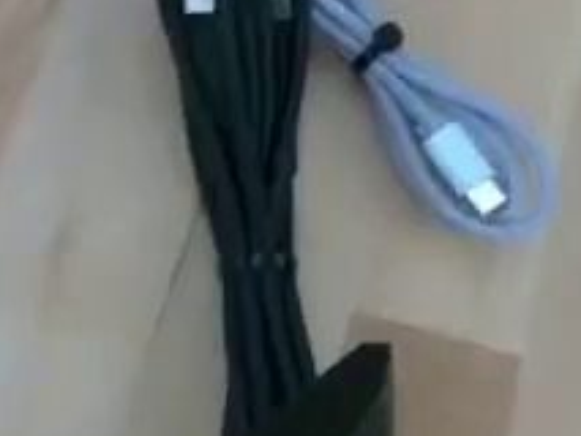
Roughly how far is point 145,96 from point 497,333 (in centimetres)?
10.6

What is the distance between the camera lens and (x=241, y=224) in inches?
7.96

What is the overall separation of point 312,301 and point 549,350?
0.212 feet

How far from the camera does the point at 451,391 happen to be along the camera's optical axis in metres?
0.219

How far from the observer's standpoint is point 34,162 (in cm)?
21.4

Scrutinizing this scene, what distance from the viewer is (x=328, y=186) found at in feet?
0.737

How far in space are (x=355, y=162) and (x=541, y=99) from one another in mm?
58

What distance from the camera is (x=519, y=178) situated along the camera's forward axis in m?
0.214

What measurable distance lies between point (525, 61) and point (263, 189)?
0.090 metres

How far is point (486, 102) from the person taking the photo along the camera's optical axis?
0.218 metres

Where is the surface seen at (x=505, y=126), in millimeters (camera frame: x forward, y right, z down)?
(218, 55, -23)

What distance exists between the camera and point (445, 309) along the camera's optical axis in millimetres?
223

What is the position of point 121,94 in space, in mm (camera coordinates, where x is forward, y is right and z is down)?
(220, -39, -29)

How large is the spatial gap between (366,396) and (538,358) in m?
0.150

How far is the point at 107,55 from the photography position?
22.2 centimetres

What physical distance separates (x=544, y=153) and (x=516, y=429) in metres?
0.075

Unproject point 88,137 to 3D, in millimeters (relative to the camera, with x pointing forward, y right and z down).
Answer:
(217, -46, -19)

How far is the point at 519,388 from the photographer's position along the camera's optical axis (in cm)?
22.2
